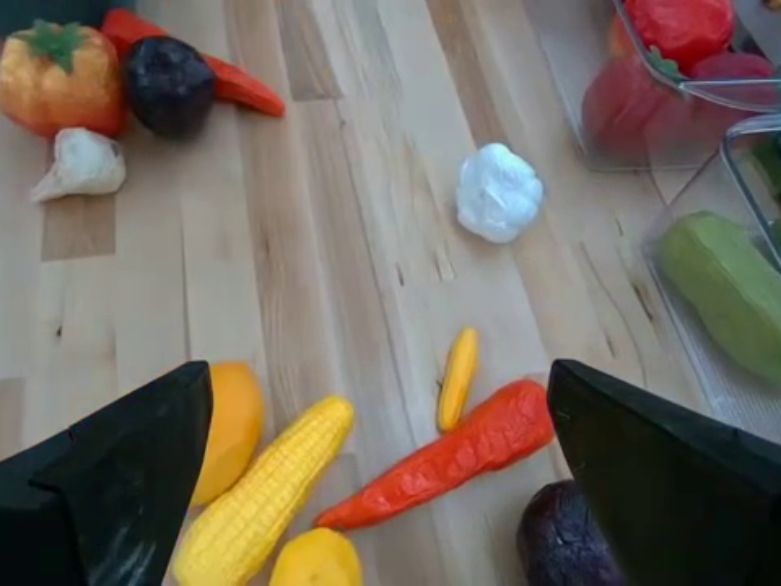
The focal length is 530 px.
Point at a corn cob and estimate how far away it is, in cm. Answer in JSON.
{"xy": [236, 529], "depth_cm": 24.8}
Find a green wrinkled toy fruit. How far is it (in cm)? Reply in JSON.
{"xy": [750, 308], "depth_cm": 31.2}
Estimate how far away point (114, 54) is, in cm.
34.4
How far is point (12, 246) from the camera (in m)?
0.337
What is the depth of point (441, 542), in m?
0.285
